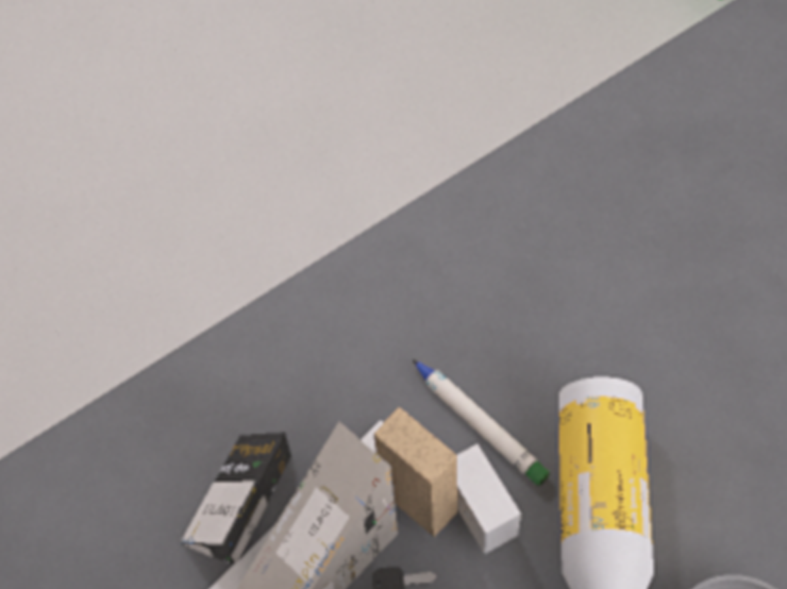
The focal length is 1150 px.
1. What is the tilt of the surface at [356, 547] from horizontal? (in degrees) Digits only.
90
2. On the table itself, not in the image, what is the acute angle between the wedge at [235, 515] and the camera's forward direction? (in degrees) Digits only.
28
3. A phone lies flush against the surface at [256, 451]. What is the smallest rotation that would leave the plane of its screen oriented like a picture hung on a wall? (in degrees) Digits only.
46
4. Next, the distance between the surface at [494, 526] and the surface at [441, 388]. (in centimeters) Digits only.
13.2
